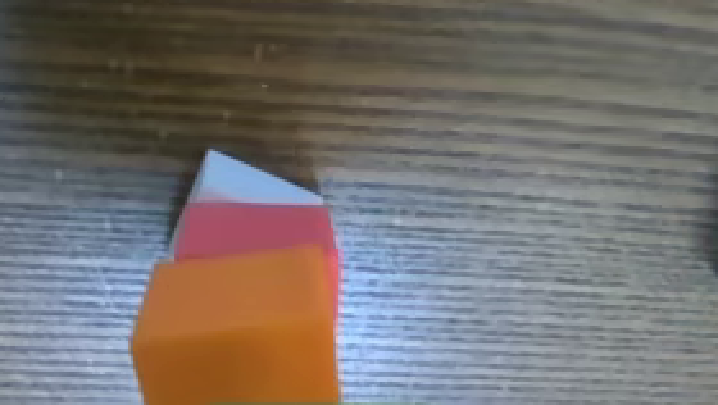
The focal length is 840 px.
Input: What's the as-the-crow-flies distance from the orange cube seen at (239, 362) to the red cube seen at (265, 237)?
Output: about 3.5 cm
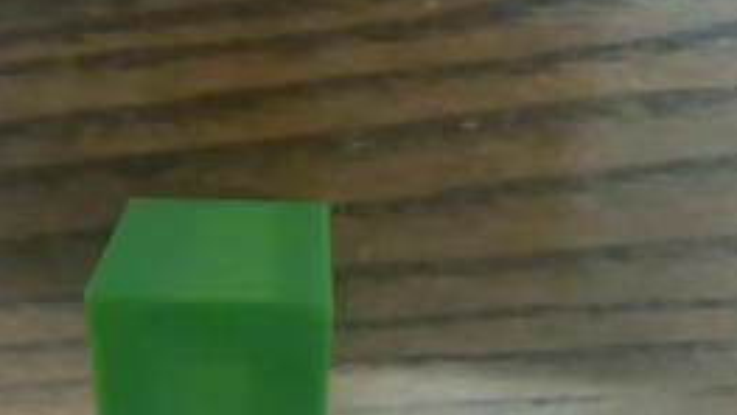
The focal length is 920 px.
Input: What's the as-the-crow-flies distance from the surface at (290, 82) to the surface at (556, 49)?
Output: about 3.1 cm
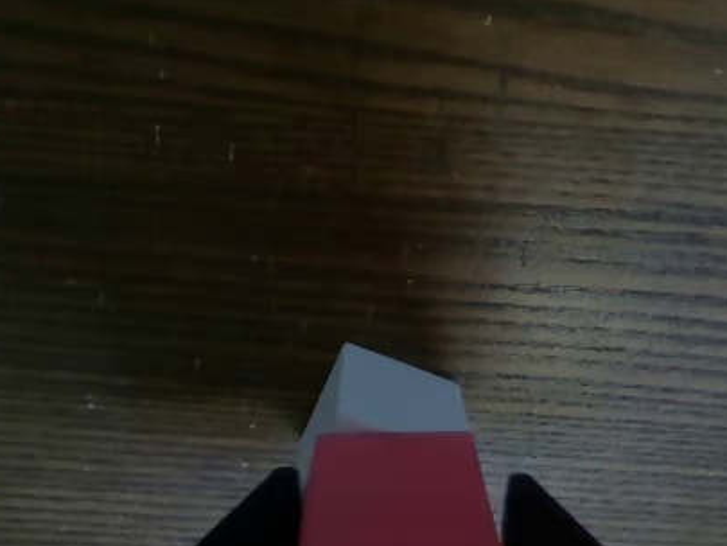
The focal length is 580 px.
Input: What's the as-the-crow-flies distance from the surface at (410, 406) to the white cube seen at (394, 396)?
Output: about 0.4 cm
